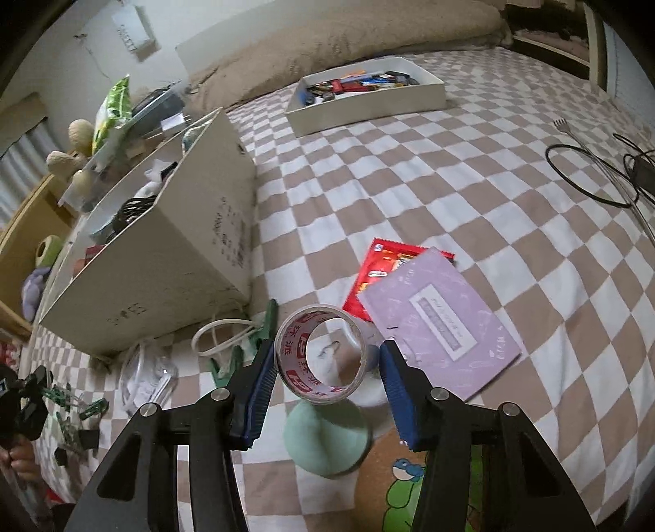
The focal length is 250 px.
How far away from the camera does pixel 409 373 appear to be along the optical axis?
8.9 centimetres

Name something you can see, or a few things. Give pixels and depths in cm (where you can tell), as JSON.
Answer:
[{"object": "red packet", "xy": [385, 266], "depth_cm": 17.5}, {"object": "shallow tray", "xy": [368, 107], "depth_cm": 32.2}, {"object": "cork coaster", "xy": [414, 482], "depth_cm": 9.0}, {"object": "clear bag", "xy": [143, 373]}, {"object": "black cable", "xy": [578, 189]}, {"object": "box", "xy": [163, 262], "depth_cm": 14.6}]

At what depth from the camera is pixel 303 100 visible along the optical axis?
452mm

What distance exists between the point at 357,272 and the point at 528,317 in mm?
128

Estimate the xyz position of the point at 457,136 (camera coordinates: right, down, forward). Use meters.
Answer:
(0.163, -0.184, 0.254)

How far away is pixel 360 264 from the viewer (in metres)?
0.190

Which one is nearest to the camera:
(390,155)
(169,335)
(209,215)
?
(209,215)

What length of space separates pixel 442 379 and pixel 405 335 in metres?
0.035

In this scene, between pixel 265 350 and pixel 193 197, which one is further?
pixel 193 197

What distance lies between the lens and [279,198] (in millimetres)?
276

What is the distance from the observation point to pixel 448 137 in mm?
257

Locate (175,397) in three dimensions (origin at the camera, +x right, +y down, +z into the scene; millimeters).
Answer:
(-135, 101, 173)

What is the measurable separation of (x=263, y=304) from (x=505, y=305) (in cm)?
18.1

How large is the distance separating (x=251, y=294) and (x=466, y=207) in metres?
0.200

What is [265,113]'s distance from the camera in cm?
50.9

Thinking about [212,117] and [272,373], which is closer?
[272,373]

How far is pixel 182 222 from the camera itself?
0.139 meters

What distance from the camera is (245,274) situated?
0.689ft
